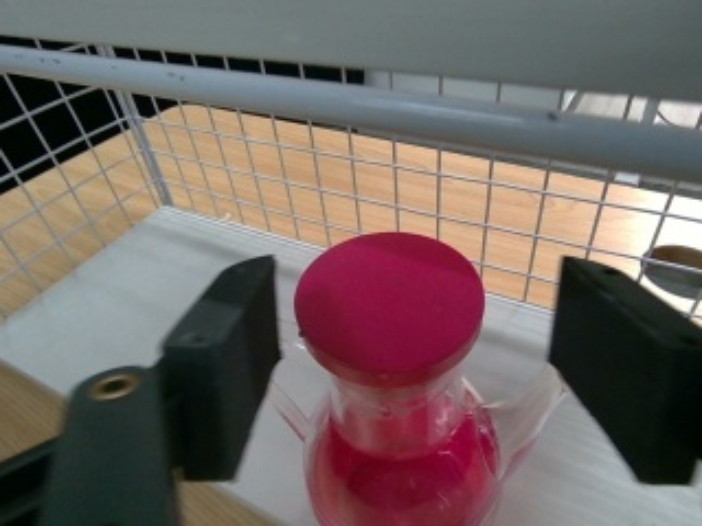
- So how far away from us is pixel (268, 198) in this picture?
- 403 millimetres
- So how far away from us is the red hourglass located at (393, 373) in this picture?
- 84 millimetres
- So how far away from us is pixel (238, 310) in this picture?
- 79 millimetres
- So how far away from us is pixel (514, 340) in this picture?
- 238 millimetres
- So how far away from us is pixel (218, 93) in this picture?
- 68 millimetres
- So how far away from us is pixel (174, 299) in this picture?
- 294 millimetres
